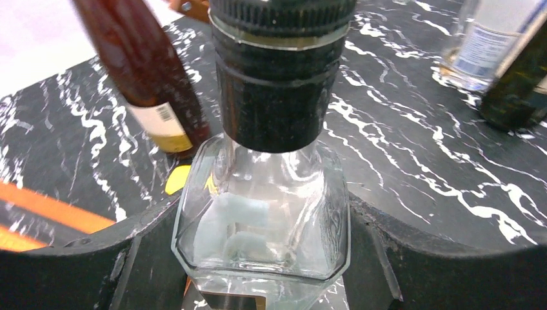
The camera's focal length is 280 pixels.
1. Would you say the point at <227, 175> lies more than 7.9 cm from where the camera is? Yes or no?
Yes
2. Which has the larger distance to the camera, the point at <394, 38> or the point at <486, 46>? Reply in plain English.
Of the point at <394, 38> and the point at <486, 46>, the one sitting further away is the point at <394, 38>.
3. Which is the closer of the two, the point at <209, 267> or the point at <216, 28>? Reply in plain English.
In the depth comparison of the point at <209, 267> and the point at <216, 28>, the closer one is the point at <216, 28>.
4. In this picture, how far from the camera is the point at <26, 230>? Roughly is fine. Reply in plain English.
The point at <26, 230> lies at roughly 33 cm from the camera.
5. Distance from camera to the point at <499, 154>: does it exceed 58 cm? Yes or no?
No
